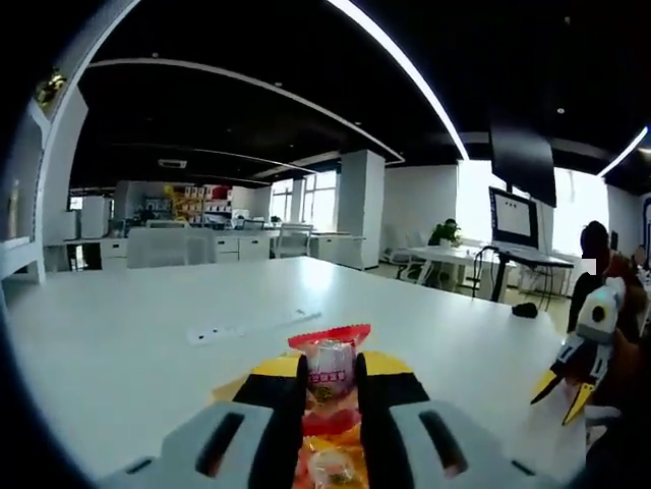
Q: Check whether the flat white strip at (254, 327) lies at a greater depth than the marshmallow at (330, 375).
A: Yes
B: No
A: A
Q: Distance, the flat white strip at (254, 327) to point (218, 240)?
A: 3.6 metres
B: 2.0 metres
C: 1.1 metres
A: B
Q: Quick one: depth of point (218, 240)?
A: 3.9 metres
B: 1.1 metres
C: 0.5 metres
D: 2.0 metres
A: D
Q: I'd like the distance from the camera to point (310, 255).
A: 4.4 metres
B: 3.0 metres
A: B
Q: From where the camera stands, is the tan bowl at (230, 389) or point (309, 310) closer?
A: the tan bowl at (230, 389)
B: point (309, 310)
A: A
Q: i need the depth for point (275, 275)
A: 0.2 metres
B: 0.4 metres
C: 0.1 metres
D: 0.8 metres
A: D
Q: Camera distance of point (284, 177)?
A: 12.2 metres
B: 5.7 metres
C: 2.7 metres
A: B
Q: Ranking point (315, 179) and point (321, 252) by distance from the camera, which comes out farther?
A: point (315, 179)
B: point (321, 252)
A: A
